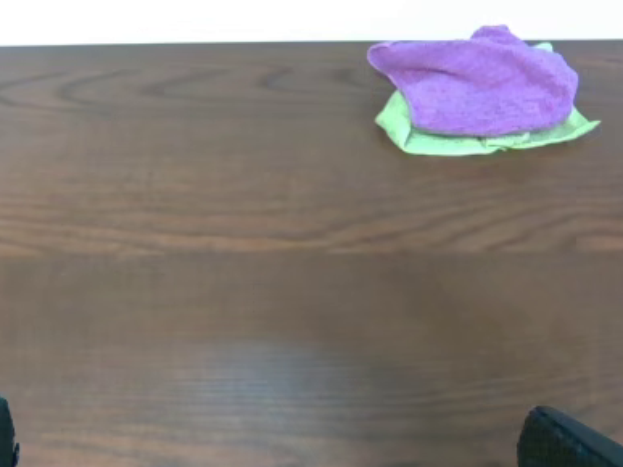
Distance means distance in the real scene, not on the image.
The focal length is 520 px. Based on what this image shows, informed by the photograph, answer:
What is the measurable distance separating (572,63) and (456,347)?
17.72 inches

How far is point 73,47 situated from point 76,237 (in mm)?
325

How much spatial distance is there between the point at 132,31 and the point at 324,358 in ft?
1.718

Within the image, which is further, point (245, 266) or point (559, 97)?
point (559, 97)

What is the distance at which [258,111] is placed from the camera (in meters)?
0.587

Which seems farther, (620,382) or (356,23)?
(356,23)

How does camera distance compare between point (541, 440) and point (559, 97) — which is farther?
point (559, 97)

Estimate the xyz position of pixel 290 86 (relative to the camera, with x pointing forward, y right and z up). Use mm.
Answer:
(621, -26, 173)

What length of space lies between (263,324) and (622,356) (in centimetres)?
27.8

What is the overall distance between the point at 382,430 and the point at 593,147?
396mm

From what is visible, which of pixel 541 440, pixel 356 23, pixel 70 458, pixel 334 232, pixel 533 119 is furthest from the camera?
pixel 356 23

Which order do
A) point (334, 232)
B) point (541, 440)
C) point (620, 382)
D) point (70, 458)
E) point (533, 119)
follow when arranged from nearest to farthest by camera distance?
point (541, 440) < point (70, 458) < point (620, 382) < point (334, 232) < point (533, 119)

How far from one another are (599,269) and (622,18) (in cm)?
41.5

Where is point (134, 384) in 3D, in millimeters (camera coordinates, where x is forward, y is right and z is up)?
(374, -132, -112)

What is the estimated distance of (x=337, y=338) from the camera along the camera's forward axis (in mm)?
411

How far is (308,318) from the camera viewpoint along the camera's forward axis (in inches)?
16.58

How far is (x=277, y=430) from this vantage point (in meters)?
0.361

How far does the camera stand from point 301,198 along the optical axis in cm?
50.6

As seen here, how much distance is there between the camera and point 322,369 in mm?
393

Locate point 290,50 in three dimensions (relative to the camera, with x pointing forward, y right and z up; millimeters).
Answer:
(669, -28, 231)

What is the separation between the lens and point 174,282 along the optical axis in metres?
0.434

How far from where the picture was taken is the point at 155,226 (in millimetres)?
472

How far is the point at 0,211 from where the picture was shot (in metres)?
0.471
